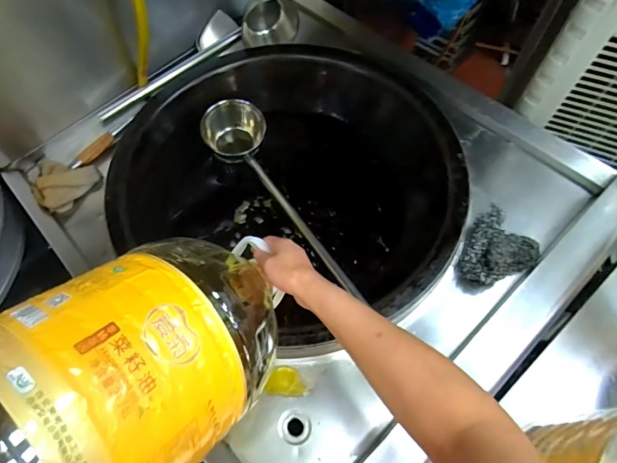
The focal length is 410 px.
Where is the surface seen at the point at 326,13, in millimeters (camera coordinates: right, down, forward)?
(49, -625, 1184)

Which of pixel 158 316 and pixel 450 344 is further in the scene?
pixel 450 344

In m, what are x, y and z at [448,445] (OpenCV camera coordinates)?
(0.119, 0.184, 0.364)

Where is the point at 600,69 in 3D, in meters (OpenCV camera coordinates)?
(0.563, -0.314, 0.848)

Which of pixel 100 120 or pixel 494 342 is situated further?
pixel 100 120

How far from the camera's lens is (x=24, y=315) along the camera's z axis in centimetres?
37.7

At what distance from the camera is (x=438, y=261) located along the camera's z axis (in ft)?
2.505

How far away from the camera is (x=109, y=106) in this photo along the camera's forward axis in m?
0.946

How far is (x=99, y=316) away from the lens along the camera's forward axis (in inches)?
15.30

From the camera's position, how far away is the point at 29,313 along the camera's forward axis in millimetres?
381

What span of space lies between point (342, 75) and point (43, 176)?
69.7cm

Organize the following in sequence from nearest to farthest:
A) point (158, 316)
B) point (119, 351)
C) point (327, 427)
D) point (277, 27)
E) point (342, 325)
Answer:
point (119, 351) → point (158, 316) → point (342, 325) → point (327, 427) → point (277, 27)

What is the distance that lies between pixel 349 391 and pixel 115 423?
18.24 inches

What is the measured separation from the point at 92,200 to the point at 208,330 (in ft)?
2.042

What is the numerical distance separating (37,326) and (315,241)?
0.534 m

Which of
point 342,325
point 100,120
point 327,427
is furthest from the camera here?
point 100,120

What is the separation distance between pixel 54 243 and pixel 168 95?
1.381 ft

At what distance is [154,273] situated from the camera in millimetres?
456

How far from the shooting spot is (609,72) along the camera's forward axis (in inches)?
33.27

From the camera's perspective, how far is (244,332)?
491mm

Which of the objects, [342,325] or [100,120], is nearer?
[342,325]

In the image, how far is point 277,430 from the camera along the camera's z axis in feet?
2.245

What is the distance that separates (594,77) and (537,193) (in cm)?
24.6
